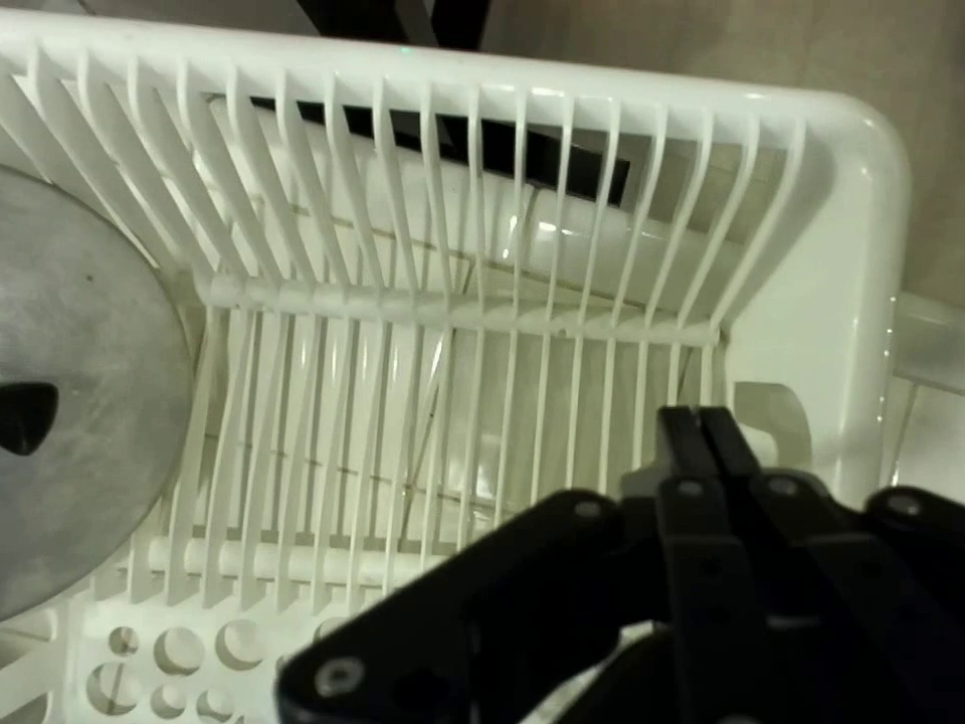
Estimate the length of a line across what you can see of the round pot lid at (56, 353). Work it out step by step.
True span ≈ 14.7 cm
Opposite edges: (56, 188), (56, 595)
Span in pixels = 595 - 188 = 407 px
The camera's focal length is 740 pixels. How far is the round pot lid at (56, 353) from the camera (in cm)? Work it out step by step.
Depth = focal length · true span / span in pixels = 740 · 14.7 / 407 = 26.7 cm
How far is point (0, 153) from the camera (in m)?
0.256
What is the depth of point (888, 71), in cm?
140.3
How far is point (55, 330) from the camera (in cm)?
26.0
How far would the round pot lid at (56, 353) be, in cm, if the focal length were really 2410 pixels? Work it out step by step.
Depth = focal length · true span / span in pixels = 2410 · 14.7 / 407 = 87.0 cm
